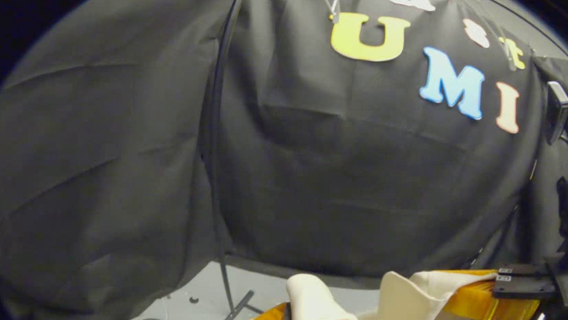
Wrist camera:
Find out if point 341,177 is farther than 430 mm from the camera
yes

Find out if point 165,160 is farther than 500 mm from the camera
yes

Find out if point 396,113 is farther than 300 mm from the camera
yes

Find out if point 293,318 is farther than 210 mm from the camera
no

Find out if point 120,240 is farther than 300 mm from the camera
yes

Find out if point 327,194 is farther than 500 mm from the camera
yes

